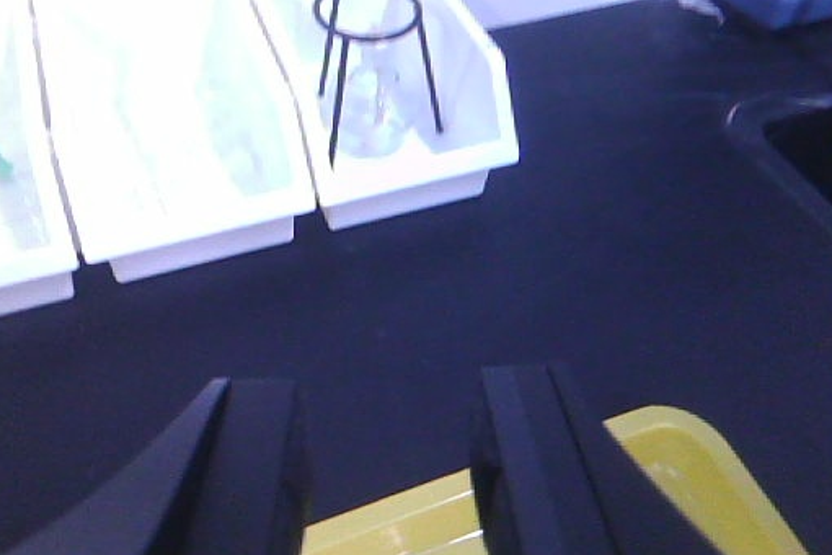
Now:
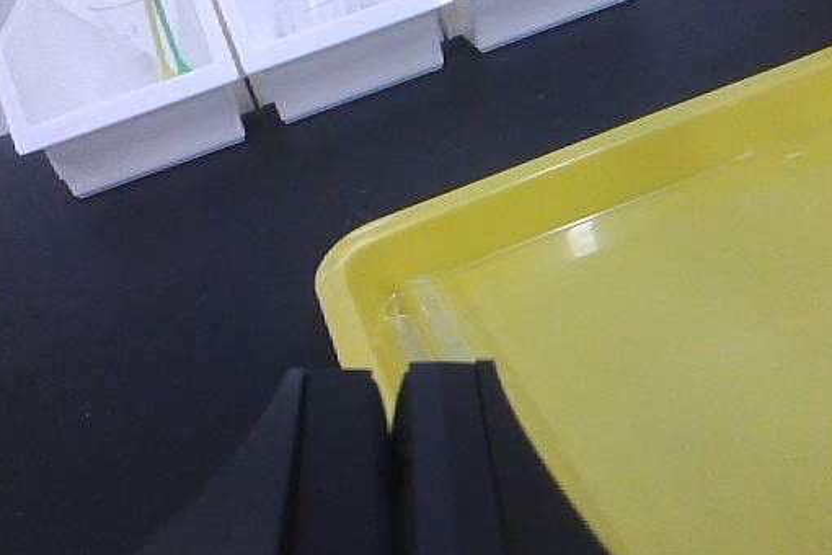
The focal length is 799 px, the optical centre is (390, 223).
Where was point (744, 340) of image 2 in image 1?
out of view
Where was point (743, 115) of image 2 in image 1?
hidden
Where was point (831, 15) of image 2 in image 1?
[634, 297]
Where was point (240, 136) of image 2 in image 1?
[69, 295]
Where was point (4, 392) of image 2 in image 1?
out of view
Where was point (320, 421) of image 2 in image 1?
on the gripper
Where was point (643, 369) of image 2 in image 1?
out of view
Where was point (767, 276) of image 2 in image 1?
out of view
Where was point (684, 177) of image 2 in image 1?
hidden
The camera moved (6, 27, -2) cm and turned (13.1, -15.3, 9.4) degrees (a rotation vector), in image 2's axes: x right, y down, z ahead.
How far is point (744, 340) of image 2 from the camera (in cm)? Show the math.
In image 1: out of view, so can't triangulate
Estimated depth: about 31.5 cm
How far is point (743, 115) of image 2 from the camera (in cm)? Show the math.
In image 1: hidden, so can't triangulate
Estimated depth: about 40.0 cm
